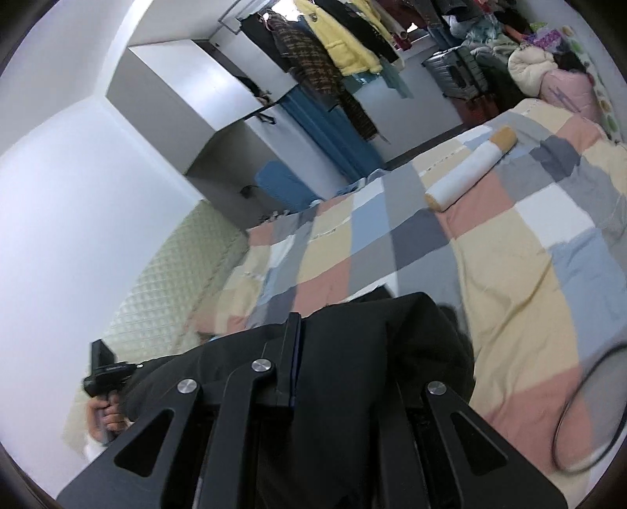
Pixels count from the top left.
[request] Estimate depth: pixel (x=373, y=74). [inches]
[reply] That's 56.1 in.
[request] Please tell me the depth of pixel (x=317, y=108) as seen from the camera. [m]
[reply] Around 1.966 m.
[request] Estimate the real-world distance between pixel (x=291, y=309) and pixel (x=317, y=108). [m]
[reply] Looks like 1.960 m.
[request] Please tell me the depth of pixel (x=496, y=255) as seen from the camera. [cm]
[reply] I'd say 40.7 cm.
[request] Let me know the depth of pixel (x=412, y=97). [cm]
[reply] It's about 137.7 cm away.
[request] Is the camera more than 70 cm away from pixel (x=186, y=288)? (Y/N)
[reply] Y
